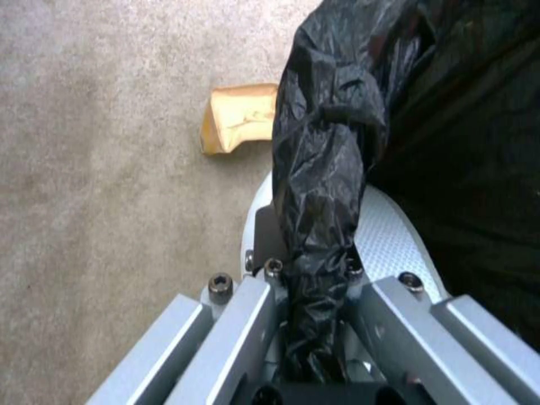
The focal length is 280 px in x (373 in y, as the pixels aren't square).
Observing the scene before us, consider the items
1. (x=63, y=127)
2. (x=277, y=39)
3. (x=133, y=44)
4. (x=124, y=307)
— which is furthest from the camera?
(x=277, y=39)

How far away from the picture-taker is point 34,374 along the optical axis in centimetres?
38.3

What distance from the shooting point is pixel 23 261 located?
41.3 centimetres

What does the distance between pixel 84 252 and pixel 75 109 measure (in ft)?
0.651

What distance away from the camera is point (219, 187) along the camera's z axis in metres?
0.511

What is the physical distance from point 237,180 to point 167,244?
0.152 meters

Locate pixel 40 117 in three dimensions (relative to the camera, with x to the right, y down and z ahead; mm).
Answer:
(-394, -110, 470)

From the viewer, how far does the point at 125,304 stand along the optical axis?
1.410 ft

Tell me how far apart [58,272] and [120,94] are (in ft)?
0.832

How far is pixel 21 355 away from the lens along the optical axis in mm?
386

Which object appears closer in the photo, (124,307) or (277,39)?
(124,307)

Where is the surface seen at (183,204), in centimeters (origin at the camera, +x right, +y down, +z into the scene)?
(-15.2, 0.3, 48.9)

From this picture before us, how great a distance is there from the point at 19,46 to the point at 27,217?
246 mm

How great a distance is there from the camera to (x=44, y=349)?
1.287 feet

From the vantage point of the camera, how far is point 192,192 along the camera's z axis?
497mm

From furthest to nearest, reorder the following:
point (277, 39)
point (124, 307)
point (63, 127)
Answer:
point (277, 39) > point (63, 127) > point (124, 307)

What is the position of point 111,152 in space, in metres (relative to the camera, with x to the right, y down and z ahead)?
(-0.279, -0.066, 0.482)

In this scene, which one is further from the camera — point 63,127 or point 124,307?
point 63,127

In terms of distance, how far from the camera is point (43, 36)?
0.505 meters

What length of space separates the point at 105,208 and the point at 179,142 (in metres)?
0.151

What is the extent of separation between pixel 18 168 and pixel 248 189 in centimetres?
37.8

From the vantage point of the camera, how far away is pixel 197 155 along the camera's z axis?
51.7 cm
